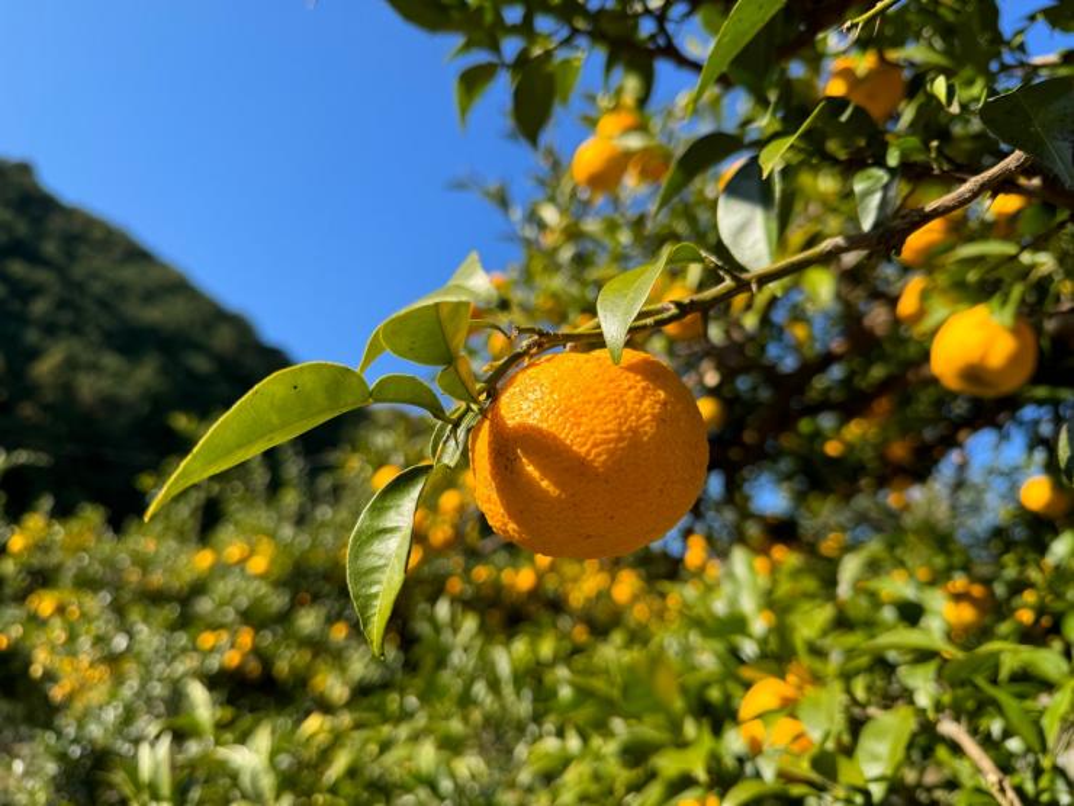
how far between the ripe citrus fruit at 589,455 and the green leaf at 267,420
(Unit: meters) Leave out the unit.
0.095
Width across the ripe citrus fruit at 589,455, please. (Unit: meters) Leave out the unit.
0.071
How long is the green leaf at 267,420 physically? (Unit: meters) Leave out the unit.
0.070
